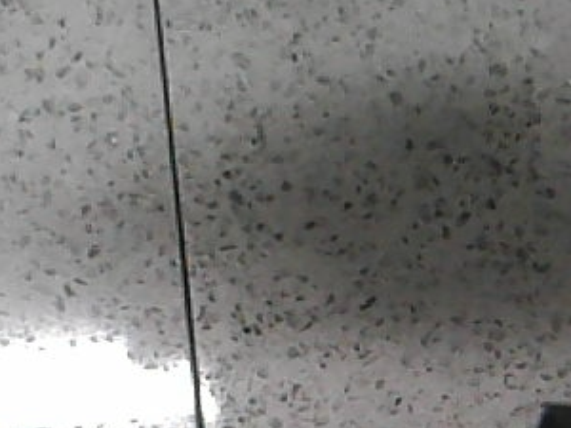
Prompt: What's the z-distance of pixel 472,35 from the camera? A rough figure will do.
Response: 220 millimeters

Prompt: depth of pixel 303,130
A rough figure will do.
Response: 219 millimeters

Prompt: How far off is pixel 124,318 from whoever took this picture? A rough figure will do.
Response: 220 millimeters

Prompt: How far is pixel 151,23 from where the picture was taken? A rough figure will do.
Response: 217 millimeters

Prompt: What's the z-distance of pixel 461,371 from the camera? A rough figure will do.
Response: 225 millimeters

Prompt: Quick one: depth of pixel 535,200? A rough figure will do.
Response: 223 millimeters

